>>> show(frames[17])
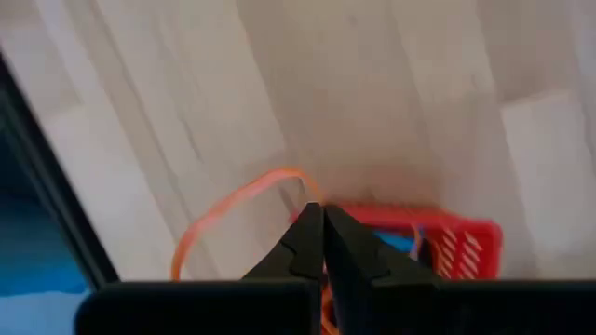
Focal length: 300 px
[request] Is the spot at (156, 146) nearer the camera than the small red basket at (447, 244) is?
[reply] no
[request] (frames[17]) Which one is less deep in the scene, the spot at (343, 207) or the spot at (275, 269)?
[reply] the spot at (275, 269)
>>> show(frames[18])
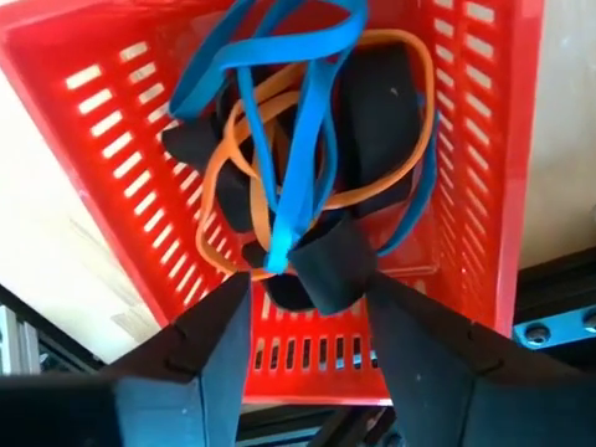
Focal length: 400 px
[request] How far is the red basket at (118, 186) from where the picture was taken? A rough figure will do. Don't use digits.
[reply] twelve centimetres
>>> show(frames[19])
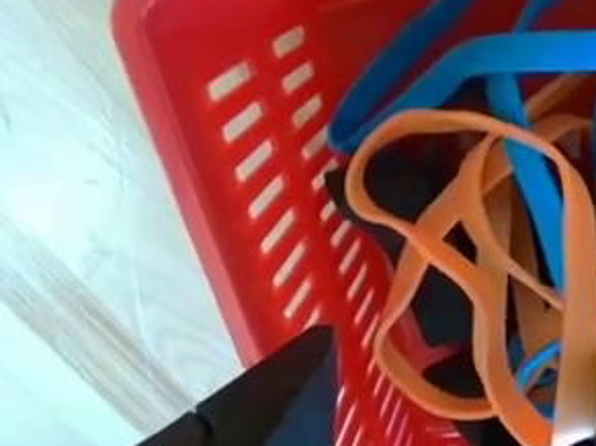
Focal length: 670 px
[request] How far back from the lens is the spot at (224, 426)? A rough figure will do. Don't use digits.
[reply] seven centimetres
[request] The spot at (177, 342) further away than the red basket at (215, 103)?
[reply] yes
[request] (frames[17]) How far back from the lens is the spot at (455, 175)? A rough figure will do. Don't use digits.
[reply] twenty-one centimetres
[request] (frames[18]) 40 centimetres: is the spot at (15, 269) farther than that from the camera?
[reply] no
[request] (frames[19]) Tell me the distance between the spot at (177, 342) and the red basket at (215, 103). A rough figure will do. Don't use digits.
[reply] eleven centimetres
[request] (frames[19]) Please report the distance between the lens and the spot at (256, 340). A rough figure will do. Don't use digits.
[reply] eleven centimetres
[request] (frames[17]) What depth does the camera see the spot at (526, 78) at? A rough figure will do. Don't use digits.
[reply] nineteen centimetres
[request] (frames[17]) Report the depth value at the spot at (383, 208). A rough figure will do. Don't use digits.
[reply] twenty-two centimetres
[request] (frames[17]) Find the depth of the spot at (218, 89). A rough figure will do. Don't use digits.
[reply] twenty-two centimetres
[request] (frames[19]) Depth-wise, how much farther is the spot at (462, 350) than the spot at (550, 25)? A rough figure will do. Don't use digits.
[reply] two centimetres
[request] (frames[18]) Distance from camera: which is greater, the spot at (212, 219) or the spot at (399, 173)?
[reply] the spot at (212, 219)
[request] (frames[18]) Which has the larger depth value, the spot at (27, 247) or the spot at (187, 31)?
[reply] the spot at (27, 247)
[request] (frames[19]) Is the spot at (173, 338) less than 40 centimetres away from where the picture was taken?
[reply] yes
